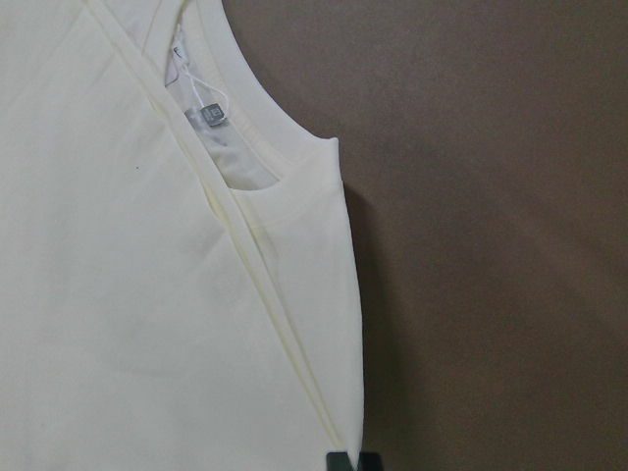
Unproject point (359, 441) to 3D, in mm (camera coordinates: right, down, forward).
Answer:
(18, 82, 180)

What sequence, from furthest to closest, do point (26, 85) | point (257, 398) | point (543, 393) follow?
point (26, 85) > point (257, 398) > point (543, 393)

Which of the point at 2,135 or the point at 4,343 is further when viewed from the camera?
the point at 2,135

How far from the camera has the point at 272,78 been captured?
26.4cm

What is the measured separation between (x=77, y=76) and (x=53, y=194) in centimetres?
8.6

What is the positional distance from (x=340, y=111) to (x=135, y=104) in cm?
14.1

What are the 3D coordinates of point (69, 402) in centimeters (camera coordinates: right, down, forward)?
(-15.3, 10.5, 28.2)

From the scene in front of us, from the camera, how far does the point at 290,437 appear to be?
0.215 meters

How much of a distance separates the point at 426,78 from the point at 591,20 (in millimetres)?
77

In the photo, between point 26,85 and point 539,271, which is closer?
point 539,271

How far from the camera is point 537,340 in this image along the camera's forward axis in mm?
197

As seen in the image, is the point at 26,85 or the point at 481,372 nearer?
the point at 481,372

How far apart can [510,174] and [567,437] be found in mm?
116

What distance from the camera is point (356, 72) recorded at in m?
0.246

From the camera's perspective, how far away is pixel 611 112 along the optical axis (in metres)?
0.199

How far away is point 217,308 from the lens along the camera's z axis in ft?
0.829

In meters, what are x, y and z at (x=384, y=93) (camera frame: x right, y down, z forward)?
(0.036, -0.074, 0.238)

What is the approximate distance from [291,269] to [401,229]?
0.060m

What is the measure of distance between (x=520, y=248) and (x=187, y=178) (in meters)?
0.186

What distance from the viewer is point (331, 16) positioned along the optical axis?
0.256m

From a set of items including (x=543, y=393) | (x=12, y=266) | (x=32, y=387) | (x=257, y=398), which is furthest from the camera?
(x=12, y=266)

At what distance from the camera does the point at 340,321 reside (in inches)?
8.26

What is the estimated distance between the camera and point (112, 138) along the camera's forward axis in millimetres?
297
